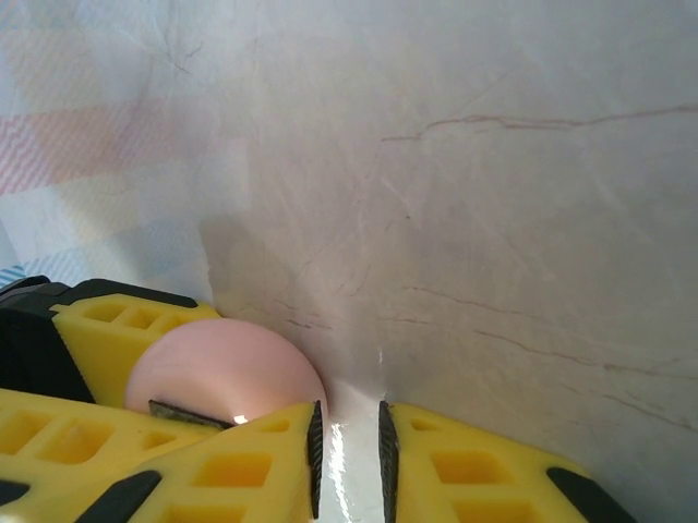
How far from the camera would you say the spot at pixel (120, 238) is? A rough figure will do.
Roughly 18 centimeters

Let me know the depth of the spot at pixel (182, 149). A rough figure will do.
Roughly 11 centimeters

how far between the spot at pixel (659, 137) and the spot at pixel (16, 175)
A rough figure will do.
Roughly 37 centimeters

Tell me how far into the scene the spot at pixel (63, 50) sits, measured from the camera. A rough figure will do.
Roughly 15 centimeters

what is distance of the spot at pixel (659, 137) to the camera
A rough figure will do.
Roughly 4 centimeters

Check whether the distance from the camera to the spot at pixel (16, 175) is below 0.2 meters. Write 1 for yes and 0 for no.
0

